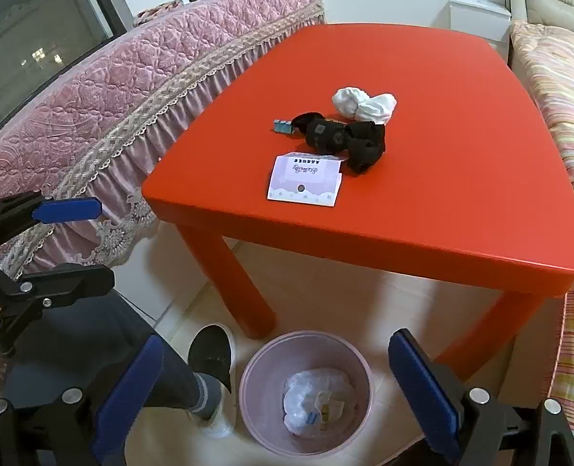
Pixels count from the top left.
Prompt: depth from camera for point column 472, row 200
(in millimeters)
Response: Approx. 232mm.

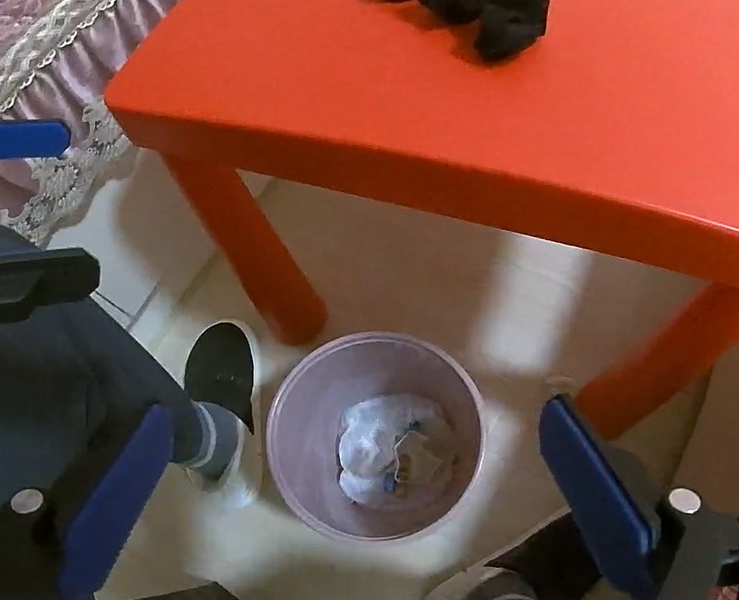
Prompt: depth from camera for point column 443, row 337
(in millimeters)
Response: Approx. 668mm.

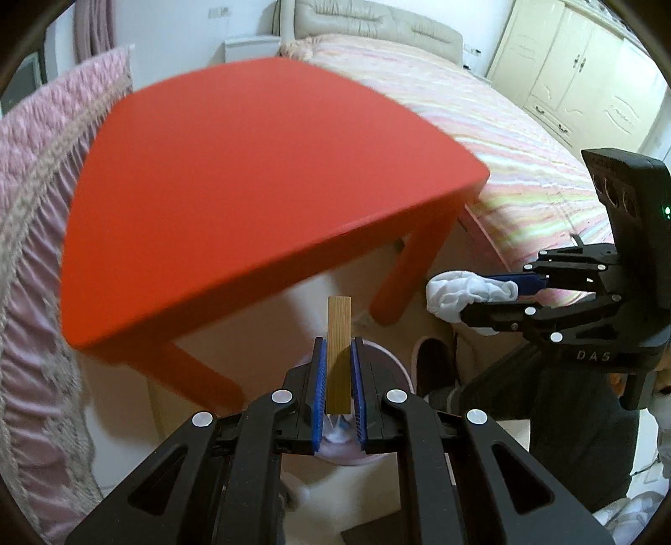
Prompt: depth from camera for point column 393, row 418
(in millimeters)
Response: Approx. 75mm.

